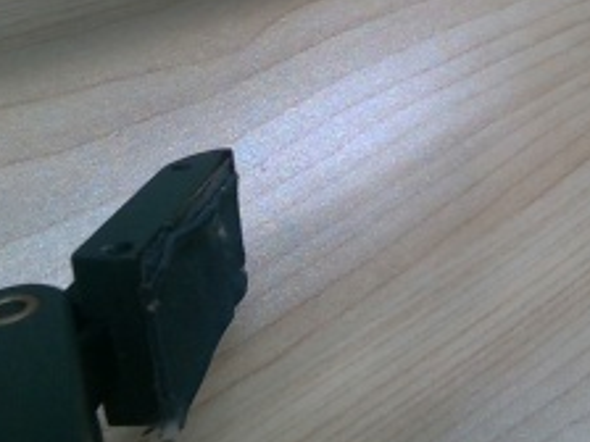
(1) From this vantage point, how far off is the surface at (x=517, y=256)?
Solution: 13.8 centimeters.
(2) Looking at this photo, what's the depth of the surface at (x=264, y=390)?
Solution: 11.8 centimeters.
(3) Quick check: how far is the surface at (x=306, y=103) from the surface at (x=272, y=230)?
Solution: 3.4 centimeters.
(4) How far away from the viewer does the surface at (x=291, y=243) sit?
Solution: 12.9 centimeters.
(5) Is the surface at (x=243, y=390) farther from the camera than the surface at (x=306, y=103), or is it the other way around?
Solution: The surface at (x=306, y=103).
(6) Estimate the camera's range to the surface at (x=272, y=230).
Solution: 12.9 centimeters.
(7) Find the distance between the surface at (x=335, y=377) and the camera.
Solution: 12.1 centimeters.
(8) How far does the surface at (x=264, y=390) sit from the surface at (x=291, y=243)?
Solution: 3.1 centimeters.
